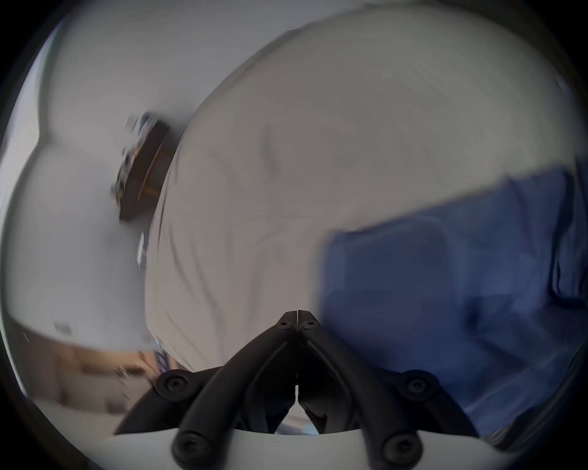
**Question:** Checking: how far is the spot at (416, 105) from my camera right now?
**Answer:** Around 10.8 centimeters

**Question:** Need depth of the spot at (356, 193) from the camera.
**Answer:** Around 13.4 centimeters

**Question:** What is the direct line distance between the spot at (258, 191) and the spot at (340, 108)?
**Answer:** Around 14.2 centimeters

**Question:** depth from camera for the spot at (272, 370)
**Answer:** Around 6.1 centimeters

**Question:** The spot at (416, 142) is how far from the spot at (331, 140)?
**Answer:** Around 8.5 centimeters

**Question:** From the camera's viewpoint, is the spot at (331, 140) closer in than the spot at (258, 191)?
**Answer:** Yes

